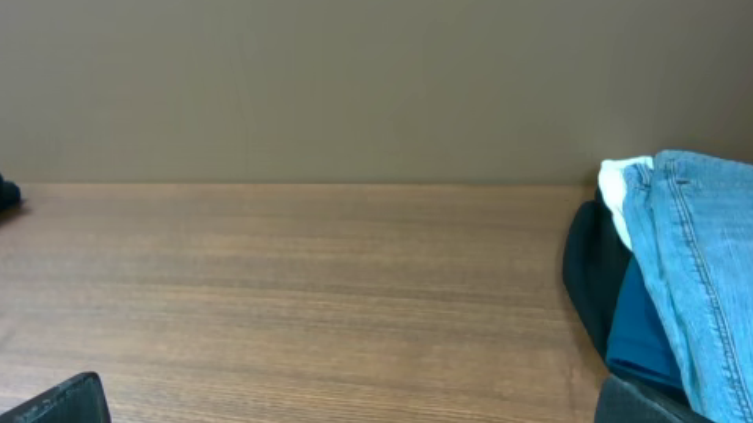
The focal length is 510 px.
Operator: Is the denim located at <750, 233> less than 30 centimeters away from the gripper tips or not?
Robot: No.
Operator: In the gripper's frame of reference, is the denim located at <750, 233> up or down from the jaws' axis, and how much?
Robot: 11.0 centimeters down.
